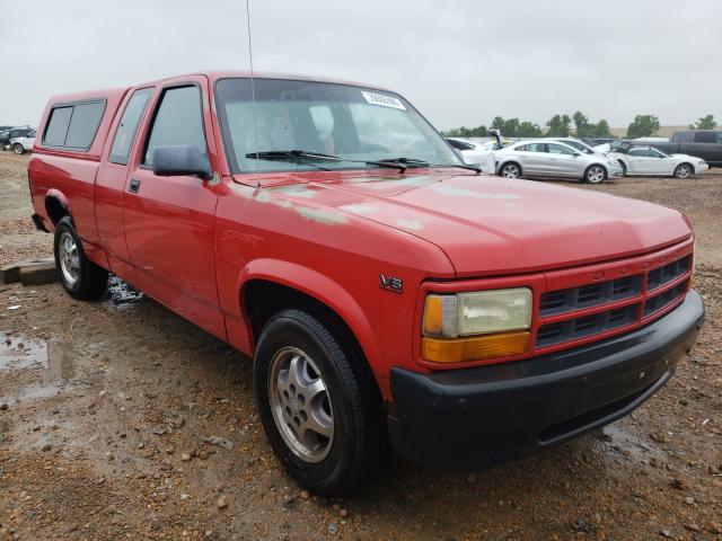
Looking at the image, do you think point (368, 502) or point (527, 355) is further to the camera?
point (368, 502)

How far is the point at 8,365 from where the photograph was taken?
3885 mm

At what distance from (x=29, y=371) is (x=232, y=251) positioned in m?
2.06

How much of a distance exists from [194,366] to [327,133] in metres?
1.82

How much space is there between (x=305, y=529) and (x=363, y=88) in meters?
2.69

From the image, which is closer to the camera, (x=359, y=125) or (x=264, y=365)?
(x=264, y=365)

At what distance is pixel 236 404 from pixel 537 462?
1.71m

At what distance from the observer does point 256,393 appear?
8.91 ft

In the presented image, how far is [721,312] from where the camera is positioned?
4.86 m

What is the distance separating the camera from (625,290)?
2.21 metres

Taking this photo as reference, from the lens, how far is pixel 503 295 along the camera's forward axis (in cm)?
189

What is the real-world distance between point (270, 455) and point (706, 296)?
14.6 ft

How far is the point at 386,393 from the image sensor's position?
6.73 feet

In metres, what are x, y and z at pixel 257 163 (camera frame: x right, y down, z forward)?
(-0.53, -0.55, 2.92)

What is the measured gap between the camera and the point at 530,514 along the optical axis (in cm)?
244

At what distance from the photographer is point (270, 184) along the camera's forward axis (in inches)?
107

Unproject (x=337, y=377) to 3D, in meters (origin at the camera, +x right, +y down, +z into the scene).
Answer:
(-0.09, 0.41, 2.19)

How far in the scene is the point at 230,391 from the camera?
11.6 ft

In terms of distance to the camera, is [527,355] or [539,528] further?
[539,528]

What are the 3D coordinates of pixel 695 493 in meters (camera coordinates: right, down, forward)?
(1.52, 1.01, 2.59)

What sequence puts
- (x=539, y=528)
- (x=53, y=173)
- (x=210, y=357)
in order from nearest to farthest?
1. (x=539, y=528)
2. (x=210, y=357)
3. (x=53, y=173)

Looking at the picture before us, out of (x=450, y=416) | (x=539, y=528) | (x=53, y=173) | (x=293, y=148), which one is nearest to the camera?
(x=450, y=416)

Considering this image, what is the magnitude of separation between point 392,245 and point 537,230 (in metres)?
0.55
